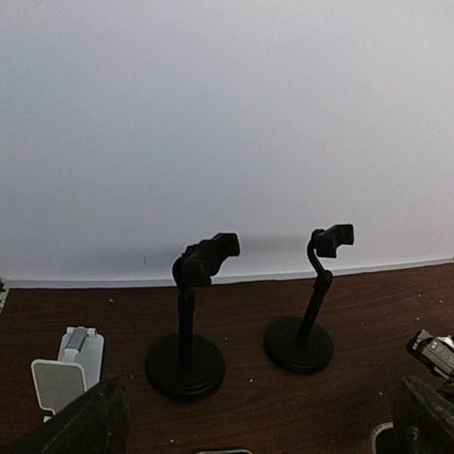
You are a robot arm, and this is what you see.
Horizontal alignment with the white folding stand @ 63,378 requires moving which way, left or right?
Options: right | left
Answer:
left
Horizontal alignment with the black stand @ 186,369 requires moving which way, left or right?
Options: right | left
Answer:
left
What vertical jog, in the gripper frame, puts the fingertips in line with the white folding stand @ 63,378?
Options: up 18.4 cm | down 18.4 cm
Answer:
down 18.4 cm
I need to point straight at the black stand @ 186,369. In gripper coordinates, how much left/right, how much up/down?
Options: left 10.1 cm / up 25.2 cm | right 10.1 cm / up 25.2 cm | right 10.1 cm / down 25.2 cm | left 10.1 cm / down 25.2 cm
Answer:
left 10.1 cm / down 25.2 cm
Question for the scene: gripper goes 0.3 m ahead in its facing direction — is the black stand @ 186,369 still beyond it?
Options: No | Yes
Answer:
No
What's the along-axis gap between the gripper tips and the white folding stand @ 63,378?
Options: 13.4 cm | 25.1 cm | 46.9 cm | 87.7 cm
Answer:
13.4 cm
